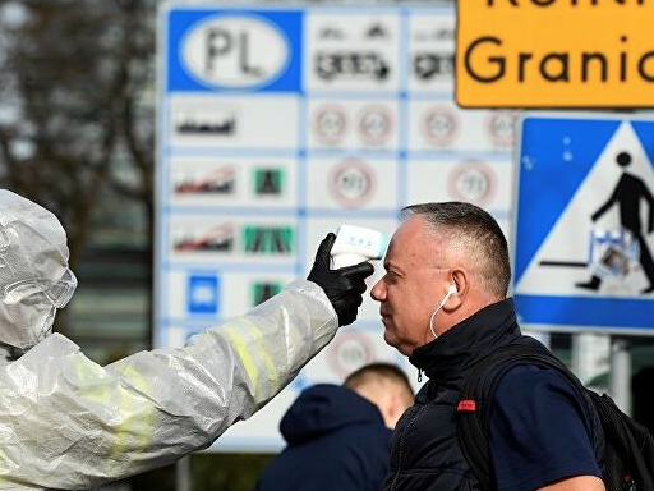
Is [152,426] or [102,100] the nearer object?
[152,426]

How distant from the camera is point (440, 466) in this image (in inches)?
269

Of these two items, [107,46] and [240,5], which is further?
[107,46]

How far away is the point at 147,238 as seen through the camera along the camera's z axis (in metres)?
54.6

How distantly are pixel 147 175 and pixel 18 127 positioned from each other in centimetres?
363

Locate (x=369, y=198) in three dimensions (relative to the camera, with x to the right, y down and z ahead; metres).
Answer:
(0.22, -0.24, 19.57)

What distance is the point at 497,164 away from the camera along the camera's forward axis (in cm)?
1962

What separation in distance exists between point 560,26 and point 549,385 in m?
4.51

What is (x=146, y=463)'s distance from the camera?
22.2ft

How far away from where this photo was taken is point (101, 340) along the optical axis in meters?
57.1

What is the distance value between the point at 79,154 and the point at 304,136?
108 ft

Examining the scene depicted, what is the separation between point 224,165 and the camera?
19.6 m

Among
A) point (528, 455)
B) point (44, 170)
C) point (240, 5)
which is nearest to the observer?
point (528, 455)

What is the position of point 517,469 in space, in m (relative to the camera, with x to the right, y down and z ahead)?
(0.33, 0.39, 6.54)

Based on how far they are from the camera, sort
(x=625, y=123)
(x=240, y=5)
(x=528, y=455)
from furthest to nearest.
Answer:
1. (x=240, y=5)
2. (x=625, y=123)
3. (x=528, y=455)

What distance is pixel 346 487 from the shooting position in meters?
11.7

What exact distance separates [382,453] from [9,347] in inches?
199

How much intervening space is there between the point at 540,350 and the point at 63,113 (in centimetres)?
4569

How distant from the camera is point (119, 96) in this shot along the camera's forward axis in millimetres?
53091

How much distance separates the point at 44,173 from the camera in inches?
1996

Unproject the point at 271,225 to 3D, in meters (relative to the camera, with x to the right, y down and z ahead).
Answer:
(-0.29, -0.10, 19.56)

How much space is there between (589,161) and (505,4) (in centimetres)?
59

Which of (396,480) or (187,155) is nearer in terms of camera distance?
(396,480)
